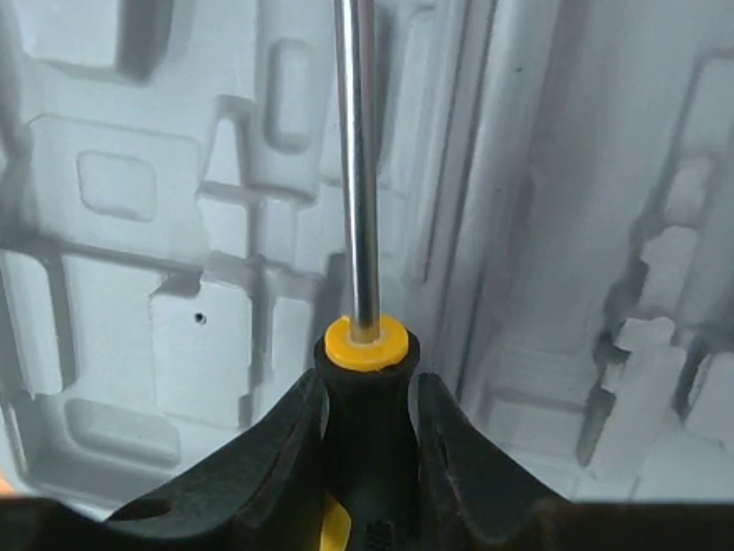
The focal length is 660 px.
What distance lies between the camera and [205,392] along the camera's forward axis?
0.563 feet

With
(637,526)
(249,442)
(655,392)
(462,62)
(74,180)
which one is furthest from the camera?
(74,180)

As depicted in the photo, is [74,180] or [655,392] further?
[74,180]

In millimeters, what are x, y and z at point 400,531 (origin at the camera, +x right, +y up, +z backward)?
(7, -49, -123)

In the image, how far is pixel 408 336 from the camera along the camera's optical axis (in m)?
0.12

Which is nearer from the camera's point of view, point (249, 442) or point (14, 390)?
point (249, 442)

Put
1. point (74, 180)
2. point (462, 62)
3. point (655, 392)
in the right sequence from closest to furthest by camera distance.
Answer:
point (462, 62) → point (655, 392) → point (74, 180)

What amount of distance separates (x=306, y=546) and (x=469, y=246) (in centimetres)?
6.6

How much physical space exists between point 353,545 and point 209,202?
0.269ft

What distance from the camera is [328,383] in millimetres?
115

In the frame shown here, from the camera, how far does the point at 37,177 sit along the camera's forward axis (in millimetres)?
167

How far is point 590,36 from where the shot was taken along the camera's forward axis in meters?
0.13

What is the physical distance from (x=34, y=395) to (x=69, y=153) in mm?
73

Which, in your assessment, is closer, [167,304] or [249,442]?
[249,442]

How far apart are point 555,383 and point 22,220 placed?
0.14 m

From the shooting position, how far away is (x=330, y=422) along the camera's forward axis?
4.74 inches

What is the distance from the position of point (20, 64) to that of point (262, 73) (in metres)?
0.06

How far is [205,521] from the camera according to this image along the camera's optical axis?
0.07 metres

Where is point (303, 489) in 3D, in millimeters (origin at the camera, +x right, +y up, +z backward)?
(-10, -33, -101)

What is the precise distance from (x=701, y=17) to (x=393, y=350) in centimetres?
8.5

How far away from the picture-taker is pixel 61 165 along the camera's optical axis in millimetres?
165

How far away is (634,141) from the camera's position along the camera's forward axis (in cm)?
13.3

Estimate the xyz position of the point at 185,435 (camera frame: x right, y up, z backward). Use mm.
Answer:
(-53, -47, -192)
